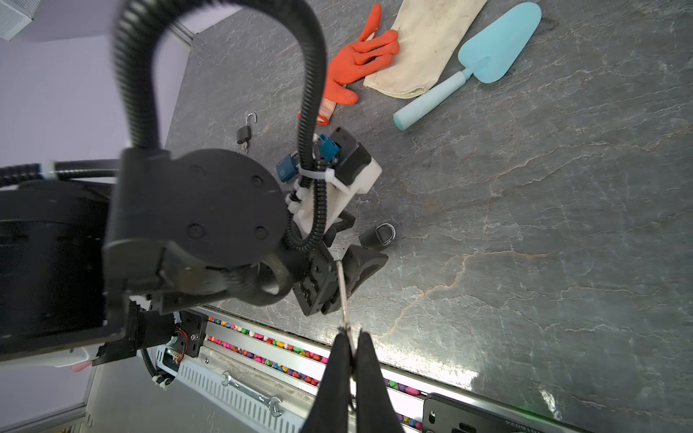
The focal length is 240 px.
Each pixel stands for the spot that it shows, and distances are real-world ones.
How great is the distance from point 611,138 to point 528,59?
125 mm

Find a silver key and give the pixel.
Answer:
(342, 292)

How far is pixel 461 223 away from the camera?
11.62 inches

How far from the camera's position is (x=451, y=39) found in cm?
33.3

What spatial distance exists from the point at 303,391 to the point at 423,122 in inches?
13.44

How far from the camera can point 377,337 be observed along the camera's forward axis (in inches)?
12.28

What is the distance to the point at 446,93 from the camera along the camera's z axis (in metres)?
0.321

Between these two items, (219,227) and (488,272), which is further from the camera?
(488,272)

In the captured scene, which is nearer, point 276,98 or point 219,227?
point 219,227

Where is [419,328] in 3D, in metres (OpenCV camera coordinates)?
(0.083, 0.135, 0.292)

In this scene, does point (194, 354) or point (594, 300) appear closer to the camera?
point (594, 300)

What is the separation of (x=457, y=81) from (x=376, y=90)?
0.411ft

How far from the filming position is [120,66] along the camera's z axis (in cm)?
7.5

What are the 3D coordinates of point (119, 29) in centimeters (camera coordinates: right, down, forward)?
(-6.5, -4.7, 6.8)

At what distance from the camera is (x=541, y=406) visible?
230mm

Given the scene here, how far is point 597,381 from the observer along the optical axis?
0.217 meters

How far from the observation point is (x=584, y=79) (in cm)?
26.9

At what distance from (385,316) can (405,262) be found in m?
0.070
